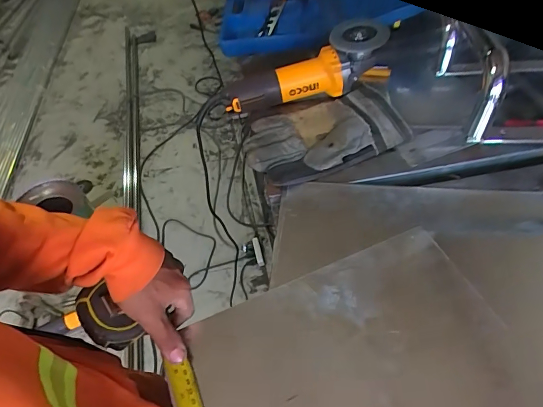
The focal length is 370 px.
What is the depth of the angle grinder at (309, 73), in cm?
63.9
